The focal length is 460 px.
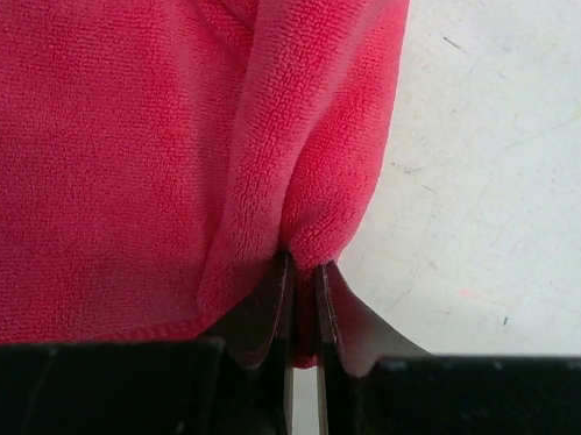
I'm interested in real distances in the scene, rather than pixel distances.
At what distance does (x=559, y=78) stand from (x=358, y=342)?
0.211 meters

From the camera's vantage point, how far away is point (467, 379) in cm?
3.2

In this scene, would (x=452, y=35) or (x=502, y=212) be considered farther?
(x=502, y=212)

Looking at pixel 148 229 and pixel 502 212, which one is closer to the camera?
pixel 148 229

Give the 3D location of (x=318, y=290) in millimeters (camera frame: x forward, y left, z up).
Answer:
(113, -7, -18)

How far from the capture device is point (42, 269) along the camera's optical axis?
14.3 centimetres

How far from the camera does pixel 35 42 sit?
132 mm

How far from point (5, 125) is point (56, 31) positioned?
0.100 ft

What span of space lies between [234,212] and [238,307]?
0.145 ft

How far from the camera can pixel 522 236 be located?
230 millimetres

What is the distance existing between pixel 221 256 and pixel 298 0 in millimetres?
78

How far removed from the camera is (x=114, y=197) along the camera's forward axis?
14.7cm

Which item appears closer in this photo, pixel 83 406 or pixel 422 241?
pixel 83 406

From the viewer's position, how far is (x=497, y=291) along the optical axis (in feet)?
0.751

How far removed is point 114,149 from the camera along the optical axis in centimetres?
14.5

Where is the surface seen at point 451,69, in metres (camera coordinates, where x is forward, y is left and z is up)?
(0.196, -0.070, 0.065)

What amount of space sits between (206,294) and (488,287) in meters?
0.147

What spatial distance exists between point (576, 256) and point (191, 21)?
0.235m

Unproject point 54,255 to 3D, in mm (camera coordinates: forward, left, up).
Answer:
(144, 73, -12)

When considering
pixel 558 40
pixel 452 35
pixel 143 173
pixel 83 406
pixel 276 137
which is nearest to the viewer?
pixel 83 406

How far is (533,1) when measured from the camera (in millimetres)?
209

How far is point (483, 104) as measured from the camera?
0.678 ft

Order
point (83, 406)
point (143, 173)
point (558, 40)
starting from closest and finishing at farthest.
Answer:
point (83, 406) < point (143, 173) < point (558, 40)
